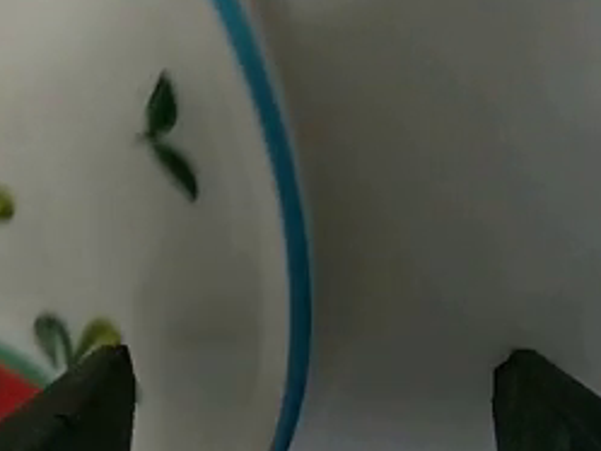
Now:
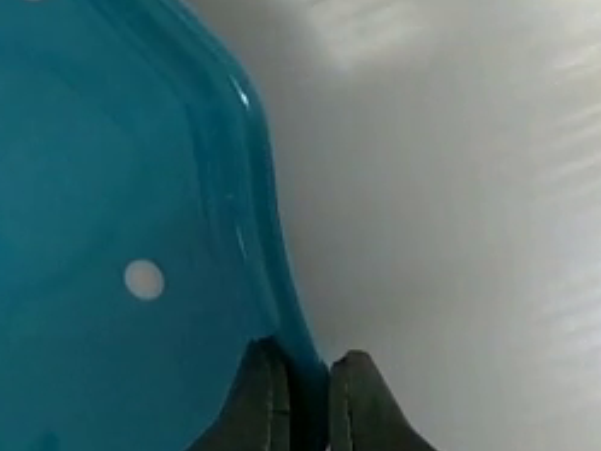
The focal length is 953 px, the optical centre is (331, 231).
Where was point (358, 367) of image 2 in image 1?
on the gripper
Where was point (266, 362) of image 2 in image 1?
on the gripper
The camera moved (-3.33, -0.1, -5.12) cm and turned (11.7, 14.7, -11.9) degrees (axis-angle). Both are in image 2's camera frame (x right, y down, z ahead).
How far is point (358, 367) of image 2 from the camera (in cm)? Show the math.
Match in image 1: it moves with the camera, so can't triangulate
Depth ≈ 13.3 cm
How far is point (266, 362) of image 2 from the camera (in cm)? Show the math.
Match in image 1: it moves with the camera, so can't triangulate
Depth ≈ 13.3 cm
